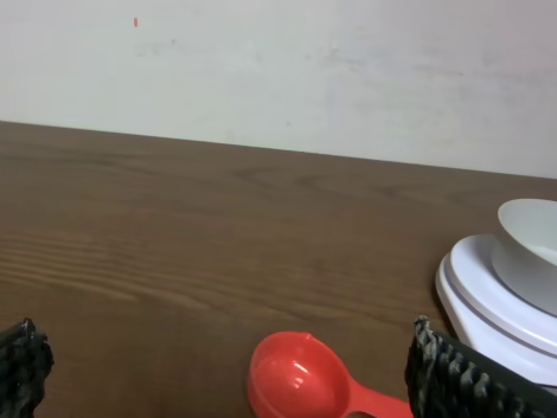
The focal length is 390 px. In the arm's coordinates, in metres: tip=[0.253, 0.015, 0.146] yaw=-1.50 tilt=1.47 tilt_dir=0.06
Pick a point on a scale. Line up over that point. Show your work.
Scale: at (551, 348)
Spot straight below the gripper: below the picture
Gap right in the picture: about 0.229 m
Gap up in the picture: about 0.110 m
Picture right, in the arm's axes = (cos(yaw), sin(yaw)) = (cos(-1.50), sin(-1.50)) = (0.071, -0.997)
Picture up, in the arm's axes = (-sin(yaw), cos(yaw)) = (0.997, 0.071)
Move = gap right * picture right + gap up * picture up = 0.229 * (0.071, -0.997) + 0.110 * (0.997, 0.071) = (0.126, -0.221) m
New position = tip + move = (0.253, 0.015) + (0.126, -0.221) = (0.379, -0.206) m
Distance to move = sqrt(0.126^2 + (-0.221)^2) = 0.254 m
Lined up before moving (within 0.02 m)? 0.254 >= 0.02, so no
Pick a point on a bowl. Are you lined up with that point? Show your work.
Bowl: at (551, 244)
Spot straight below the gripper: below the picture
Gap right in the picture: about 0.285 m
Gap up in the picture: about 0.203 m
Picture right, in the arm's axes = (cos(yaw), sin(yaw)) = (cos(-1.50), sin(-1.50)) = (0.071, -0.997)
Picture up, in the arm's axes = (-sin(yaw), cos(yaw)) = (0.997, 0.071)
Move = gap right * picture right + gap up * picture up = 0.285 * (0.071, -0.997) + 0.203 * (0.997, 0.071) = (0.223, -0.270) m
New position = tip + move = (0.253, 0.015) + (0.223, -0.270) = (0.476, -0.255) m
Distance to move = sqrt(0.223^2 + (-0.270)^2) = 0.350 m
Lined up (within 0.02 m)? 0.350 >= 0.02, so no
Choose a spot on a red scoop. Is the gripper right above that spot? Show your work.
Red scoop: at (303, 391)
Spot straight below the gripper: below the picture
Gap right in the picture: about 0.058 m
Gap up in the picture: about 0.087 m
Picture right, in the arm's axes = (cos(yaw), sin(yaw)) = (cos(-1.50), sin(-1.50)) = (0.071, -0.997)
Picture up, in the arm's axes = (-sin(yaw), cos(yaw)) = (0.997, 0.071)
Move = gap right * picture right + gap up * picture up = 0.058 * (0.071, -0.997) + 0.087 * (0.997, 0.071) = (0.091, -0.052) m
New position = tip + move = (0.253, 0.015) + (0.091, -0.052) = (0.344, -0.037) m
Distance to move = sqrt(0.091^2 + (-0.052)^2) = 0.105 m
Lined up (within 0.02 m)? 0.105 >= 0.02, so no
